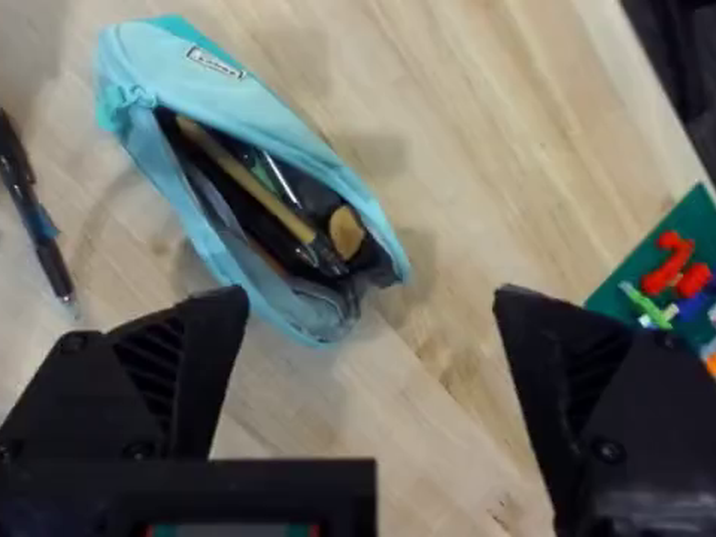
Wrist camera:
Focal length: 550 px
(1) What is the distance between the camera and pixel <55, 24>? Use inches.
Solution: Around 13.2 in.
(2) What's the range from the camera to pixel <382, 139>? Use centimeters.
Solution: I'd say 40.5 cm.
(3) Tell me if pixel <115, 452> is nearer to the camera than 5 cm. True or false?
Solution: false
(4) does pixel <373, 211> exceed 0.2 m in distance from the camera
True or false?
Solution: true
